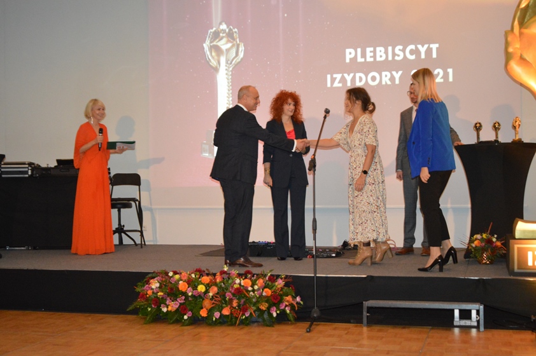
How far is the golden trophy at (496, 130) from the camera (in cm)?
785.0
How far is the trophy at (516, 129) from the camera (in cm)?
768.0
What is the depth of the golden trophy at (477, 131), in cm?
785.0
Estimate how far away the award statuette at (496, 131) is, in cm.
785.0
